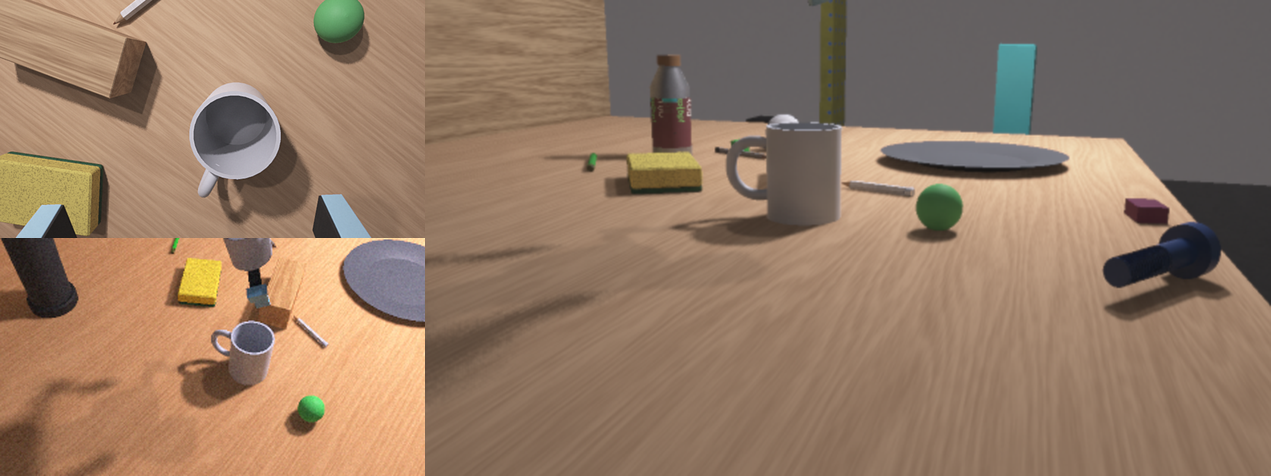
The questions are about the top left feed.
<question>Report the block at (59, 44)'s offset above or below the gripper's aim line in the gripper frame.</question>
<answer>up by 1.8 cm</answer>
<question>Sideways and up-down adjustment to point the claw at the ball?</question>
<answer>right by 10.9 cm, up by 4.0 cm</answer>
<question>Can you see if the sponge at (46, 186) is left of the fingertips? Yes or no?</question>
<answer>yes</answer>
<question>Along the approach vector, what's the offset from the TCP to the block at (59, 44)?</question>
<answer>16.6 cm</answer>
<question>What's the remaining forward stroke to the ball?</question>
<answer>16.0 cm</answer>
<question>How far left or right of the fingertips is the block at (59, 44)?</question>
<answer>left by 12.1 cm</answer>
